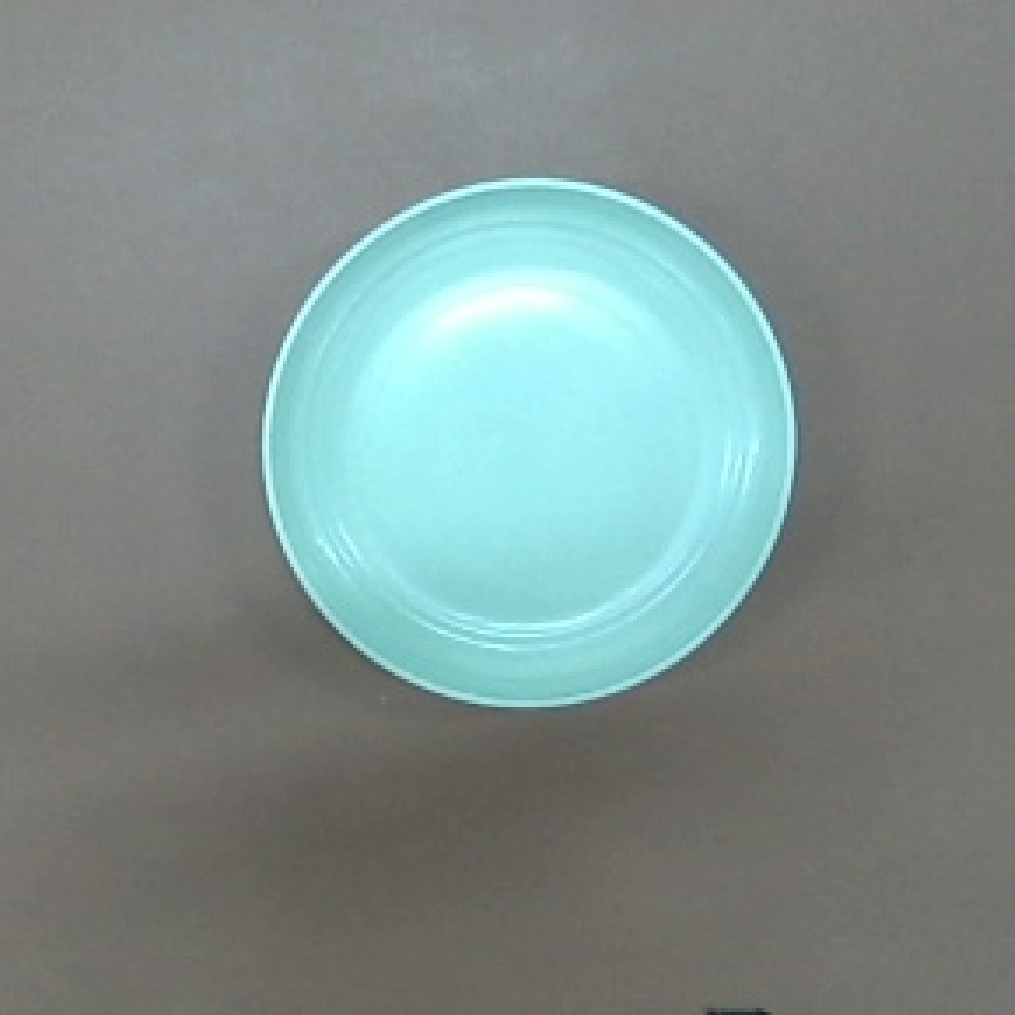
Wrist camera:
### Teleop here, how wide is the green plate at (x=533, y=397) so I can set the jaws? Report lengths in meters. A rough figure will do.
Roughly 0.20 m.

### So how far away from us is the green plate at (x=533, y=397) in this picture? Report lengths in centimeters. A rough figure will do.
Roughly 52 cm.

